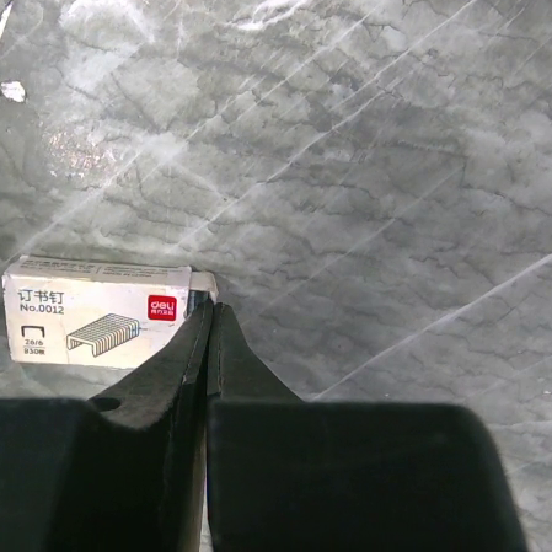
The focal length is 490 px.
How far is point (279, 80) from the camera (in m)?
0.135
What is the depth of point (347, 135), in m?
0.140
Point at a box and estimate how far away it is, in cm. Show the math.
Pixel: (105, 315)
Edge pixels: (104, 367), (111, 264)
Apparent size = sqrt((111 - 104)^2 + (367 - 264)^2) = 103 px
Actual size: about 3.2 cm
Depth = focal length * actual size / apparent size = 490 * 3.2 / 103 = 15.2 cm
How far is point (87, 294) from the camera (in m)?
0.143
